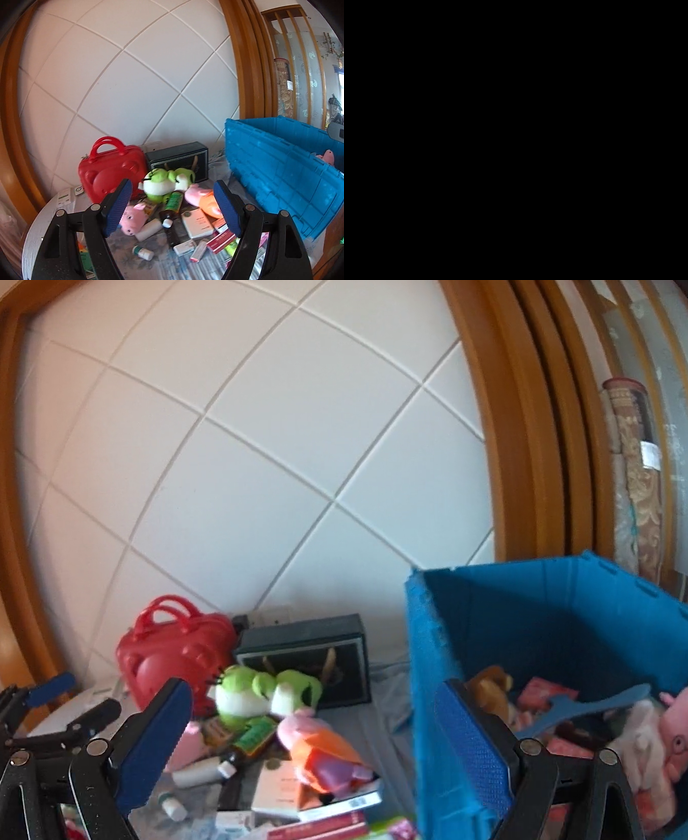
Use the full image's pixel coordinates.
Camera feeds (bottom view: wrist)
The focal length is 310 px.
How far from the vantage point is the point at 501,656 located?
0.57 meters

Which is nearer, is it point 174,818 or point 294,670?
point 174,818

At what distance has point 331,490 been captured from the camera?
795 mm

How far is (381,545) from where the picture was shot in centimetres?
83.9

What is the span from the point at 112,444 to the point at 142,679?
0.66 meters

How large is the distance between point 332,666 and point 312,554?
0.32 metres

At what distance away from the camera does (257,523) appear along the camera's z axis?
0.79 meters

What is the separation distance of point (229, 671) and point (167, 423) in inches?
26.14

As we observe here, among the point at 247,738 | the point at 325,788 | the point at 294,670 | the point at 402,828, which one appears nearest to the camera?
the point at 402,828

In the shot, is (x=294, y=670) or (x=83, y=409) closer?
(x=294, y=670)

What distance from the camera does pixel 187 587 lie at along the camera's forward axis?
798mm

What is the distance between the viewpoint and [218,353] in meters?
0.68

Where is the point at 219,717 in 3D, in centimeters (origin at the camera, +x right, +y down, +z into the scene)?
(-26.7, 34.0, 58.4)

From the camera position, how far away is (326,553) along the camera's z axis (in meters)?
0.83

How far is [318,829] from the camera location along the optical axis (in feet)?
1.01

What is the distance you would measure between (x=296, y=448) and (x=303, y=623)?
1.420 ft

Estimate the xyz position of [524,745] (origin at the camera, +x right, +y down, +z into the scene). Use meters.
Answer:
(0.054, 0.051, 0.069)
